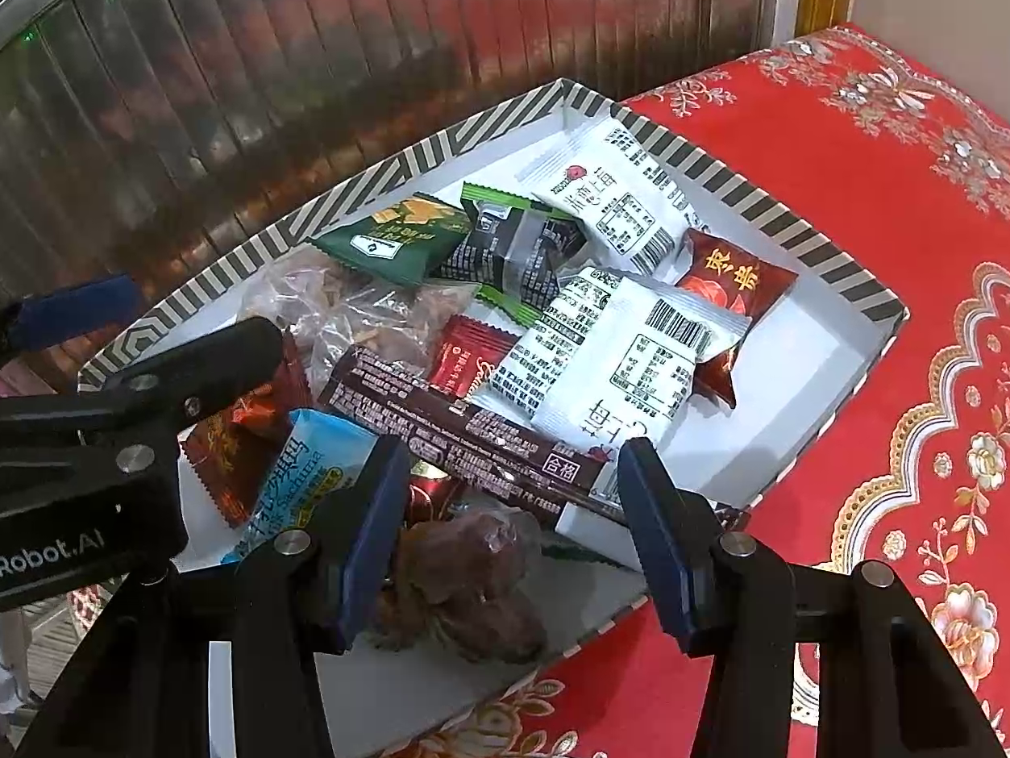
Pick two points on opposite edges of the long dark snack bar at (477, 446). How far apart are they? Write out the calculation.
Actual size ≈ 2.2 cm
Edge pixels: (462, 479), (493, 413)
Size in pixels = √((493 - 462)² + (479 - 413)²) = 73 px
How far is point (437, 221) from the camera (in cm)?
21.9
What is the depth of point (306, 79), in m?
0.237
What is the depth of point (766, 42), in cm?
40.9
